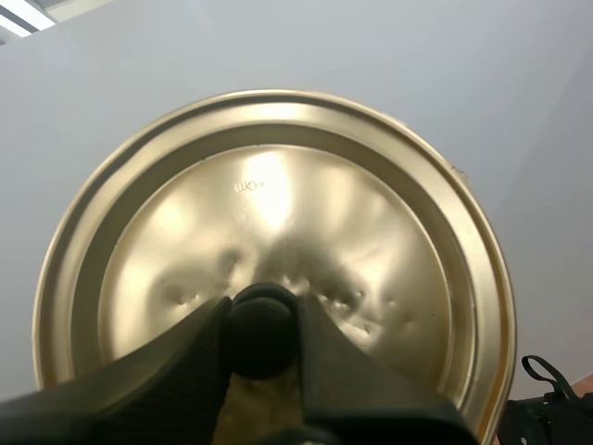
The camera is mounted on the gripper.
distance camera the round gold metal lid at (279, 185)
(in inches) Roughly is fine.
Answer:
6
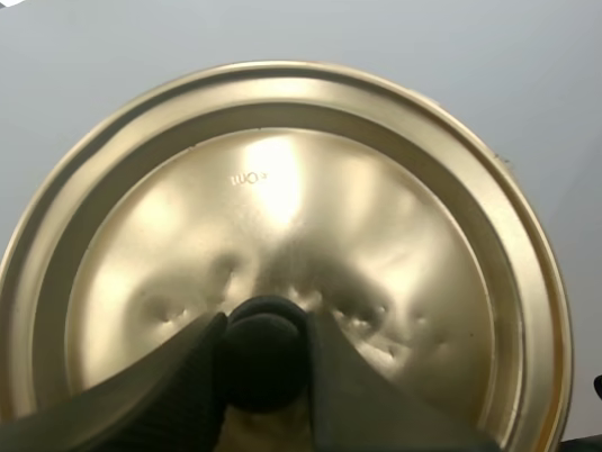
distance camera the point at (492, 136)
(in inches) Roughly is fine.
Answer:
19
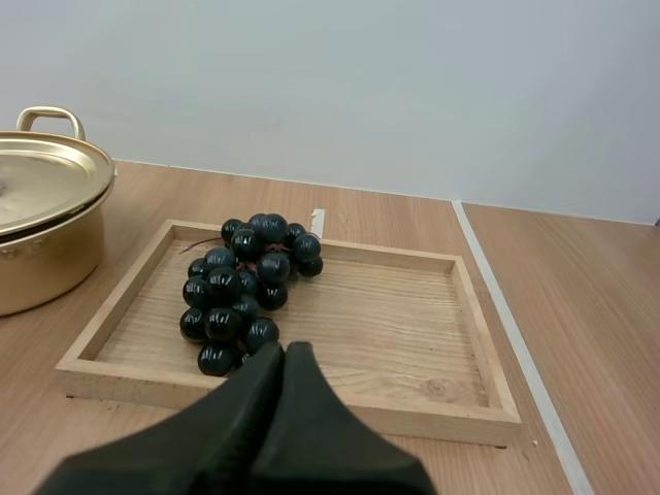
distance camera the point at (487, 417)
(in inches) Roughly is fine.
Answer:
9
